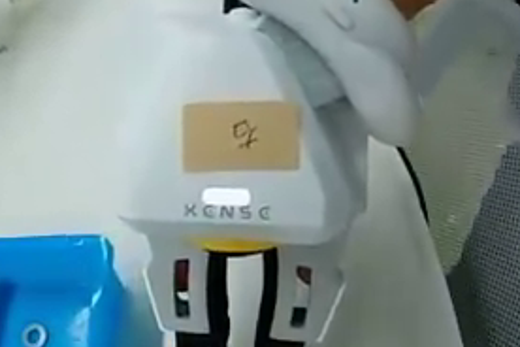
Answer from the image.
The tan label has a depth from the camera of 9 cm.
